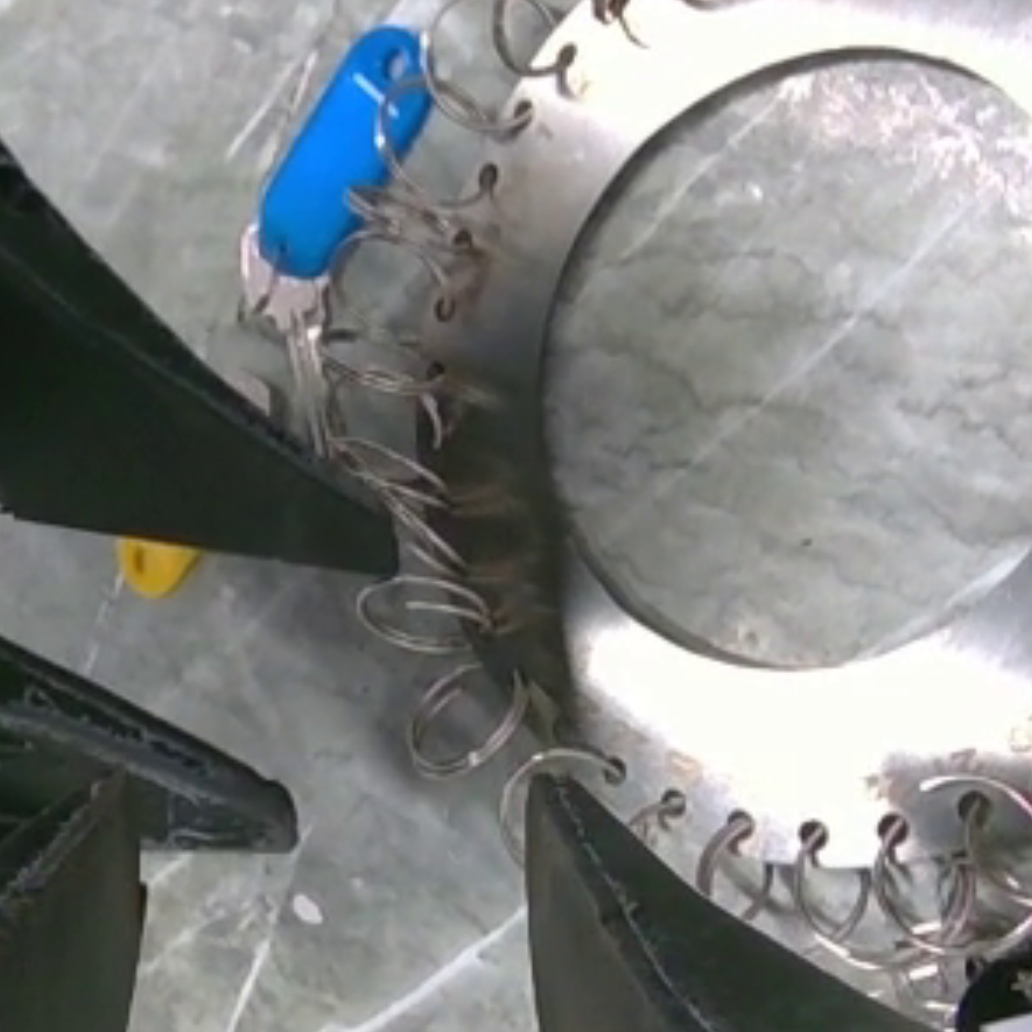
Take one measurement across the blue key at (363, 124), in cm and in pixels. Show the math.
Actual span ~ 4.8 cm
Edges: (277, 268), (416, 37)
Span in pixels = sqrt((416 - 277)**2 + (268 - 37)**2) = 270 px
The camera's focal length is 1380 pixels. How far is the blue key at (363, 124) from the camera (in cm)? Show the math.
Depth = focal length * actual span / span in pixels = 1380 * 4.8 / 270 = 24.5 cm
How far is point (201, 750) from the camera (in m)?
0.187
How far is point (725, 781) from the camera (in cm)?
20.5
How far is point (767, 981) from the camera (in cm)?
8.9
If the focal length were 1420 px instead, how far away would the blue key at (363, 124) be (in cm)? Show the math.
Depth = focal length * actual span / span in pixels = 1420 * 4.8 / 270 = 25.2 cm
